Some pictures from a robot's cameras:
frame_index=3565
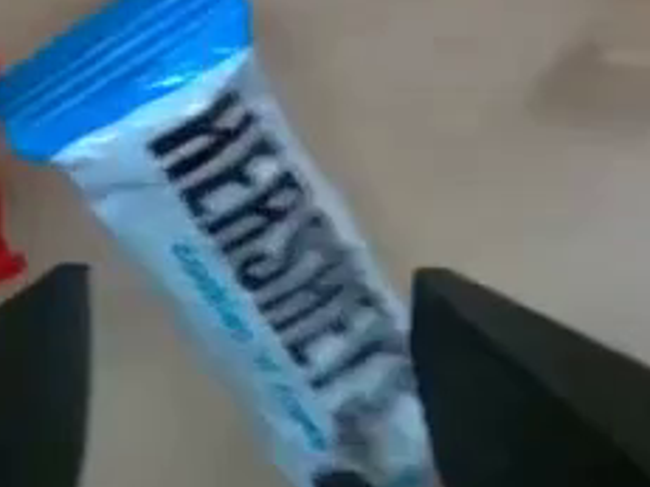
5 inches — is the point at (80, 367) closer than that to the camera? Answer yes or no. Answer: yes
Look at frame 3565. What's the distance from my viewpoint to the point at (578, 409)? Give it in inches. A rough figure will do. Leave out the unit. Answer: 3
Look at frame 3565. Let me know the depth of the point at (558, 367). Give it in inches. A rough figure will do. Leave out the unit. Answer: 3
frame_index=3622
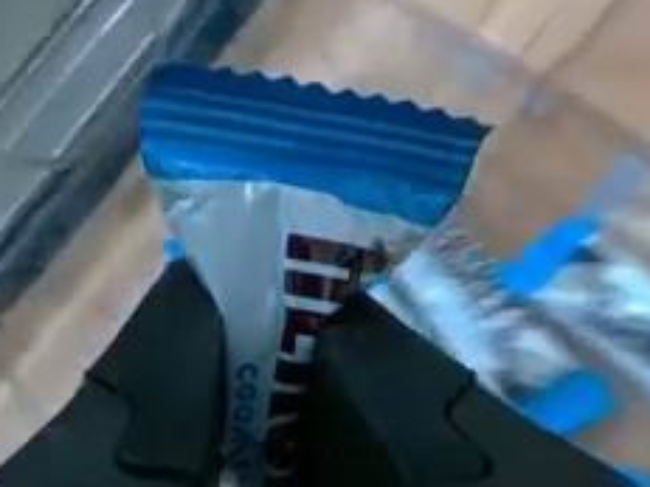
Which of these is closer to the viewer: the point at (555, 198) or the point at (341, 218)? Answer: point at (341, 218)
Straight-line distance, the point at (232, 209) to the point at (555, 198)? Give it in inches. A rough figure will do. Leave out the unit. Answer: 10
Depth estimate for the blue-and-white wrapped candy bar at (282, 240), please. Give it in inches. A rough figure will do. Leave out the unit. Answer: 3
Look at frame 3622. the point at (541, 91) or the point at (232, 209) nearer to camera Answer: point at (232, 209)
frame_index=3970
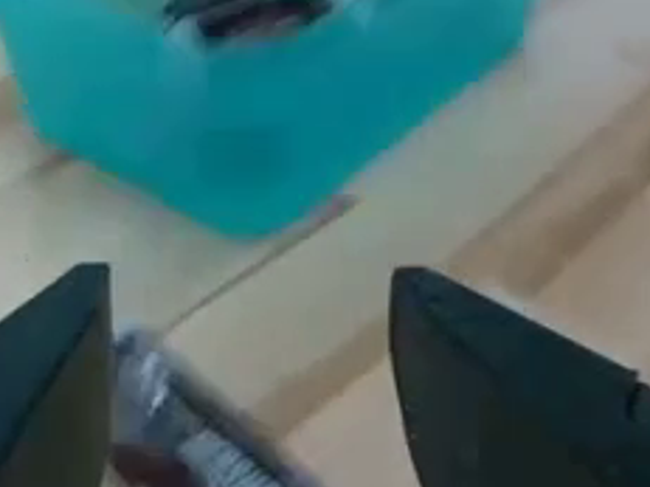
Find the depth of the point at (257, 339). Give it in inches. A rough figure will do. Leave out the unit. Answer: 9
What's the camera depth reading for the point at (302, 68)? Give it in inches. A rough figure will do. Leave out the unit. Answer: 9
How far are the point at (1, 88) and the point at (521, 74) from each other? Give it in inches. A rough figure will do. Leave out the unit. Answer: 7
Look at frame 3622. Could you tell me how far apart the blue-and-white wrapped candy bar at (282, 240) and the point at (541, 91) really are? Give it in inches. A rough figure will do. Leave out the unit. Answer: 10
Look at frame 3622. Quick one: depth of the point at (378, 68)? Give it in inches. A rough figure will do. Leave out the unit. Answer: 14
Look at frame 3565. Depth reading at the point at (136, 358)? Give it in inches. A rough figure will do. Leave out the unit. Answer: 6
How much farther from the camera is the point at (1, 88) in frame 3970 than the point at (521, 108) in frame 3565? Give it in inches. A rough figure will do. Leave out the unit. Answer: 8
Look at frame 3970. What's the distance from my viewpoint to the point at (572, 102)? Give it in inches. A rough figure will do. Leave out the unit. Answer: 13
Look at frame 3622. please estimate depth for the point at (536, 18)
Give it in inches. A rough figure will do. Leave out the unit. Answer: 13
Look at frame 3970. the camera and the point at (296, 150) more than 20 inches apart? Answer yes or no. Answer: no
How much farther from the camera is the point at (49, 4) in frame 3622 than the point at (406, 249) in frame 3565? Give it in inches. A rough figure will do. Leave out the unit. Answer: 62
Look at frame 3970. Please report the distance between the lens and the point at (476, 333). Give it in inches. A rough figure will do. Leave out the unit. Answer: 4
